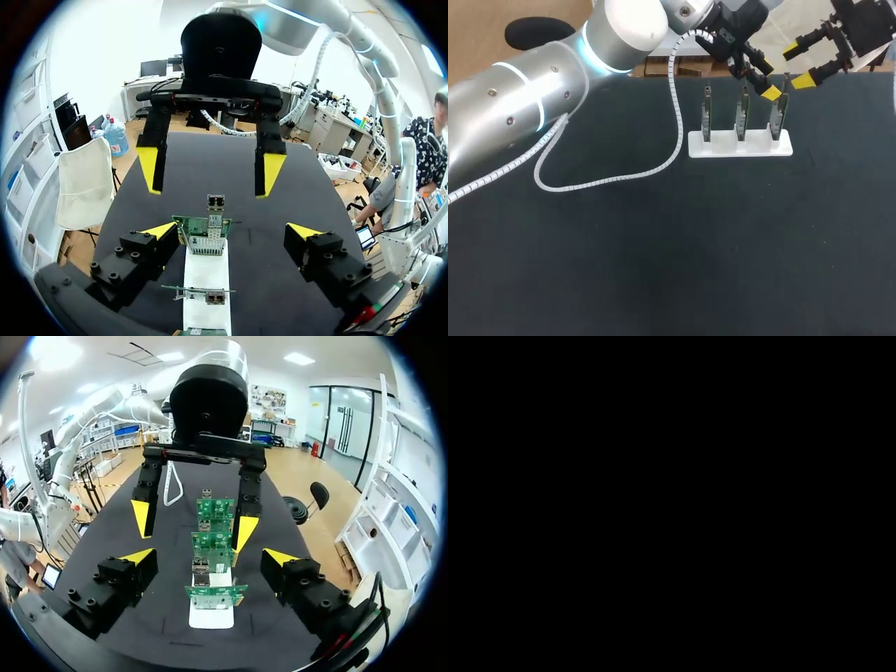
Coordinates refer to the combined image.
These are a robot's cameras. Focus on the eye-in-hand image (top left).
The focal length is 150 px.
In this image, the depth of the optical module at pixel 216,203 is roughly 133 mm.
As far as I can tell, the spot at pixel 244,215 is 327 mm from the camera.
The spot at pixel 315,175 has a depth from the camera of 465 mm.
The real-world distance between the spot at pixel 179,182 and the optical module at pixel 216,203 is approximately 271 mm.
The estimated depth of the spot at pixel 277,56 from the camera is 2008 mm.
The scene depth at the spot at pixel 179,182 is 375 mm.
The range from the camera to the spot at pixel 301,218 is 332 mm.
